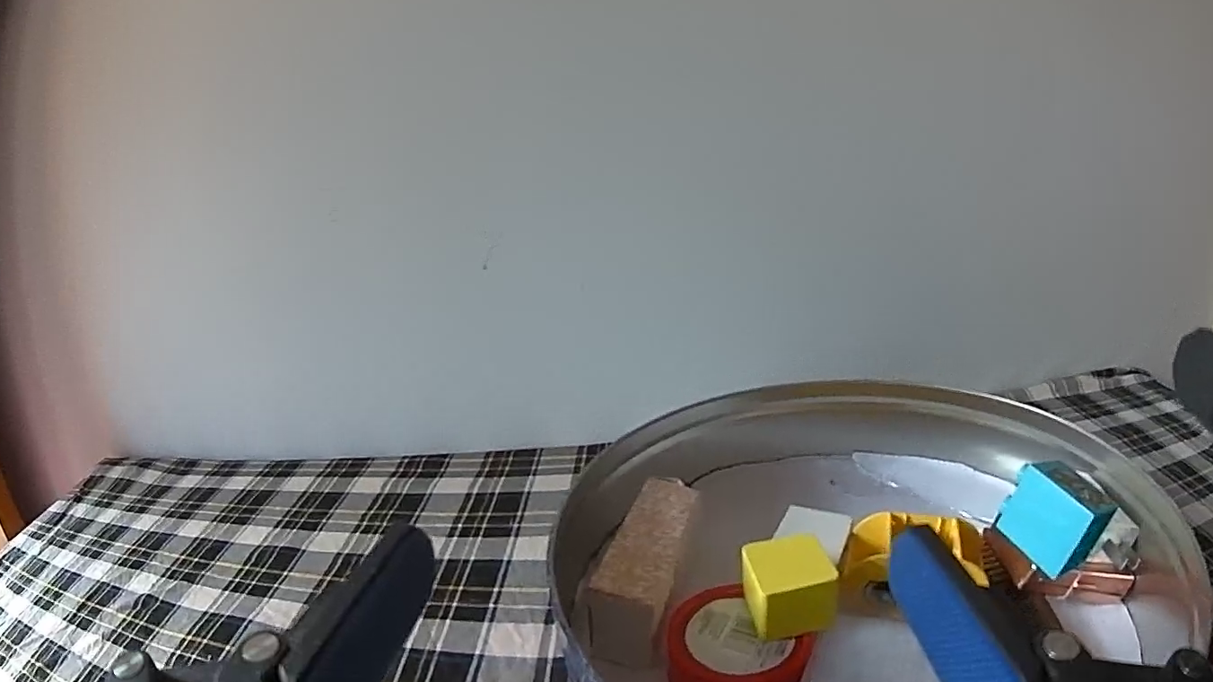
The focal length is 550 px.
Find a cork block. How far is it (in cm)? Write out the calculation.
Position in the image: (632, 580)
Edge pixels: (599, 559), (675, 579)
Size in the image = sqrt((675 - 599)^2 + (579 - 559)^2) = 79 px
Physical size: about 2.9 cm
Distance from the camera = focal length * physical size / size in the image = 550 * 2.9 / 79 = 20.2 cm
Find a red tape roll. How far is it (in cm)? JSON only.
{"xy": [728, 677], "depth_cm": 16.1}
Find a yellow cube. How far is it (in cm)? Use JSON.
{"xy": [788, 575], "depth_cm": 17.2}
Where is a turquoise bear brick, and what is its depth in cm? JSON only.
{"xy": [1057, 514], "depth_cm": 16.3}
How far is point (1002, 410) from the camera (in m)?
0.262
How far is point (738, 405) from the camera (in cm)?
29.5
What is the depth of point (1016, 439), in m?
0.259
